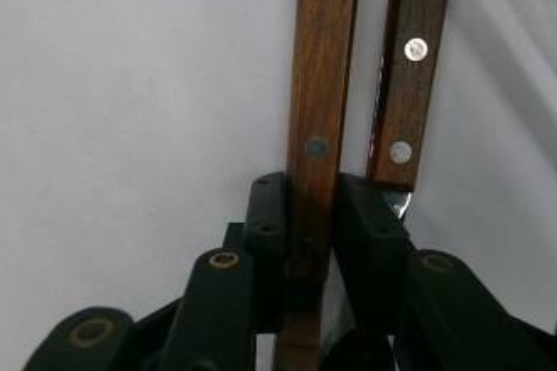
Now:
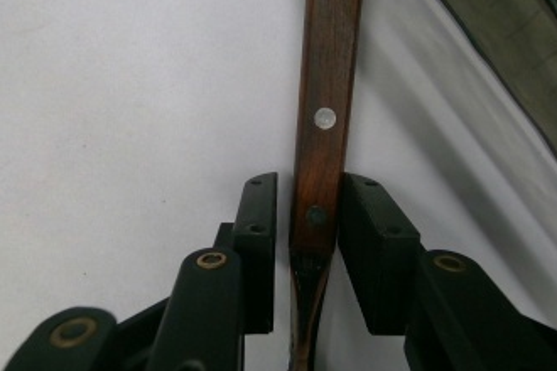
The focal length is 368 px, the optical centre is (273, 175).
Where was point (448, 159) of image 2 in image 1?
[529, 98]
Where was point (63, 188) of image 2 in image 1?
[127, 123]
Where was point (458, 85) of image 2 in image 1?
[545, 19]
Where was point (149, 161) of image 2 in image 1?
[219, 95]
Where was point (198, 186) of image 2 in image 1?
[270, 122]
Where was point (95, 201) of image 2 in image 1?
[161, 137]
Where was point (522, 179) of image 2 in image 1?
out of view
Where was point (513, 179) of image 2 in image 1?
out of view
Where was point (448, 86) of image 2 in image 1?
[534, 21]
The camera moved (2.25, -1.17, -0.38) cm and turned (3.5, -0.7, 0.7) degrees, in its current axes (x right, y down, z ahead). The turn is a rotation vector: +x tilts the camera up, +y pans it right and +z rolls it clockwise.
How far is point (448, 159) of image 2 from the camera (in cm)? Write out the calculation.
Match in image 1: (529, 98)
Lens distortion: small
Corrected for the turn = (529, 98) rotated by (-3.5, 0.7, -0.7) degrees = (532, 118)
Disparity in x = 532 − 448 = 84 px
Pixels from centre = 532 − 273 = 259 px
Depth = (focal length × move right − pixels from centre × move ahead) ÷ disparity = (368 × 2.25 − 259 × (-0.38)) ÷ 84 = (828 − (-98.42)) ÷ 84 = 926.42 ÷ 84 = 11.0 cm
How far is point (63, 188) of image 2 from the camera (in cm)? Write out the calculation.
Match in image 1: (127, 123)
Lens distortion: small
Corrected for the turn = (127, 123) rotated by (-3.5, 0.7, -0.7) degrees = (133, 148)
Disparity in x = 133 − 63 = 70 px
Pixels from centre = 133 − 273 = -140 px
Depth = (focal length × move right − pixels from centre × move ahead) ÷ disparity = (368 × 2.25 − (-140) × (-0.38)) ÷ 70 = (828 − 53.2) ÷ 70 = 774.8 ÷ 70 = 11.1 cm
